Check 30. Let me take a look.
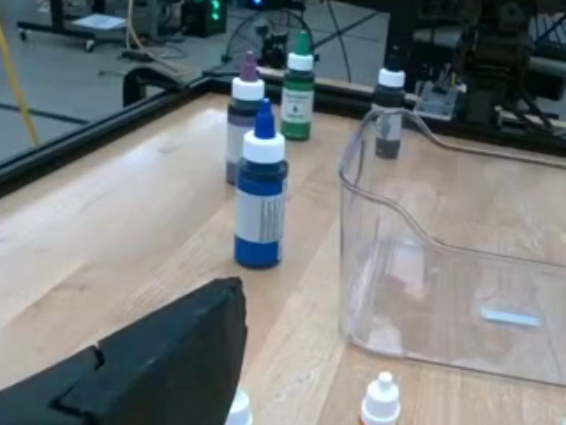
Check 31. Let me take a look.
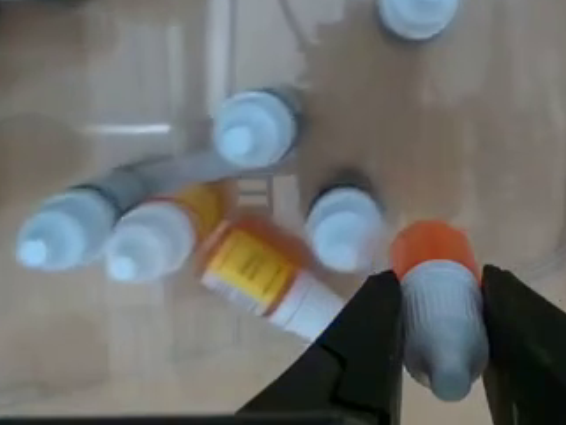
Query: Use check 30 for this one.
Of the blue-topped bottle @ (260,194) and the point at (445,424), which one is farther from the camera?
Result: My answer is the blue-topped bottle @ (260,194).
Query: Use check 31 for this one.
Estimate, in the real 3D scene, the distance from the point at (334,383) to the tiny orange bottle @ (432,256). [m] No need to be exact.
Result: Roughly 0.05m in a straight line.
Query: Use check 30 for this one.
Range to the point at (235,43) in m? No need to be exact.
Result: Around 3.49m.
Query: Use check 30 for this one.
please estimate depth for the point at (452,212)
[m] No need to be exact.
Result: Looks like 0.52m.
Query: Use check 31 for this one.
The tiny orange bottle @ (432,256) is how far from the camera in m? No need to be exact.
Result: It's about 0.11m away.
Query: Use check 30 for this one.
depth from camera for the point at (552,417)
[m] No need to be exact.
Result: The camera is 0.30m from the point at (552,417).
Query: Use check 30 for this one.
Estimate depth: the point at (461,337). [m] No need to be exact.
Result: The camera is 0.34m from the point at (461,337).
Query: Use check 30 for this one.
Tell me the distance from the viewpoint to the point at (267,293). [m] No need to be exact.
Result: I'd estimate 0.39m.
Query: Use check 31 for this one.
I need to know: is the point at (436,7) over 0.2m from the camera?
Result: no
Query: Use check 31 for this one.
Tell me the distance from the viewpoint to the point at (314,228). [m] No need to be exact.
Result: 0.14m or so.
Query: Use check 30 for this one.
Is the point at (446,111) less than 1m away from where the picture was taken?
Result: yes
